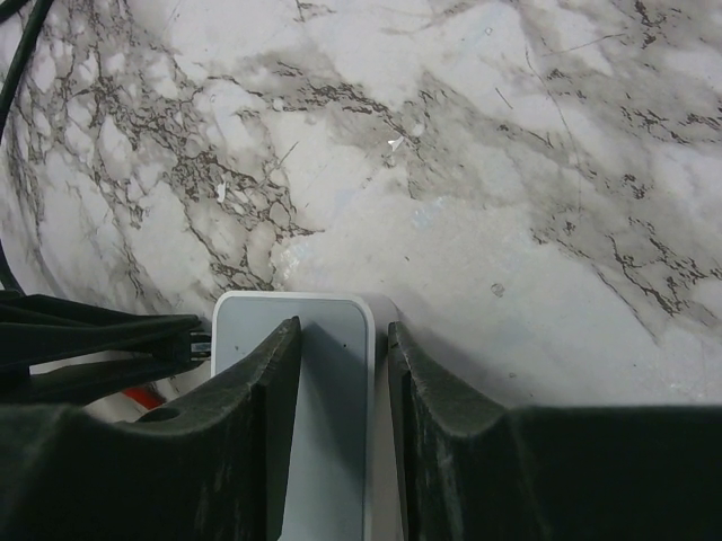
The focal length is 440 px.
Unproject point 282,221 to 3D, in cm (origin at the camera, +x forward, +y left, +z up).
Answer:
(18.6, 3.4, 2.2)

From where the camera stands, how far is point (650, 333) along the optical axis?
127 mm

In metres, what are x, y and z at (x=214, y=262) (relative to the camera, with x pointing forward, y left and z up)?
(0.202, 0.068, 0.005)

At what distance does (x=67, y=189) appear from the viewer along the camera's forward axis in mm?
255

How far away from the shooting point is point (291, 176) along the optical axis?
18.5 cm

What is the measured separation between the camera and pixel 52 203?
0.857 ft

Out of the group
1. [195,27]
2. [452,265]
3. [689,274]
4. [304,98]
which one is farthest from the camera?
[195,27]

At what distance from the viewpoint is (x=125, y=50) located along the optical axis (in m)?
0.237

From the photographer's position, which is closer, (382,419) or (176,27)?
(382,419)

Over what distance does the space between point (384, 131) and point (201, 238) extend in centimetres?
10.0

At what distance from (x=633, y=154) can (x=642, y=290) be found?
4.0cm

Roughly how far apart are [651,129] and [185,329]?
18.6 cm

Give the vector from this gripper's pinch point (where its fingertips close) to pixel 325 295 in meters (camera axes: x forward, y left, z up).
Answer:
(0.001, 0.007, 0.012)

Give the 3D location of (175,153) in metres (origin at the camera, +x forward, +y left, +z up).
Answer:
(0.216, 0.093, 0.059)

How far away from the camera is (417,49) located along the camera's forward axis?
162 millimetres

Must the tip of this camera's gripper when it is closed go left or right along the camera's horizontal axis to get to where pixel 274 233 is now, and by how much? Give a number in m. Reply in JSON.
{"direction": "left", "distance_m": 0.032}

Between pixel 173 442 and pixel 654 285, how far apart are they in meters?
0.132

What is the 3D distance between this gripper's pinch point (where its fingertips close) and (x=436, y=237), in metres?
0.045

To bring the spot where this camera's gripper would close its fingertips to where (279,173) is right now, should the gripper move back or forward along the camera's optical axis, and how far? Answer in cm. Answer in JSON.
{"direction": "forward", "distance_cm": 3.9}

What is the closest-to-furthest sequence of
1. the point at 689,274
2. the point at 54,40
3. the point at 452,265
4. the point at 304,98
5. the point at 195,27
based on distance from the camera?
the point at 689,274 < the point at 452,265 < the point at 304,98 < the point at 195,27 < the point at 54,40

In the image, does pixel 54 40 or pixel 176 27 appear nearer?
pixel 176 27

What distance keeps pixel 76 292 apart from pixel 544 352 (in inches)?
9.66

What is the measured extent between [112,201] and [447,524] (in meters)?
0.241

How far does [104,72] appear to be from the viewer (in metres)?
0.244

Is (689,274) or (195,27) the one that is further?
(195,27)

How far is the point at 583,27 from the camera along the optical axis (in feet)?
0.453

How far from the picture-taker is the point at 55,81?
0.265 metres
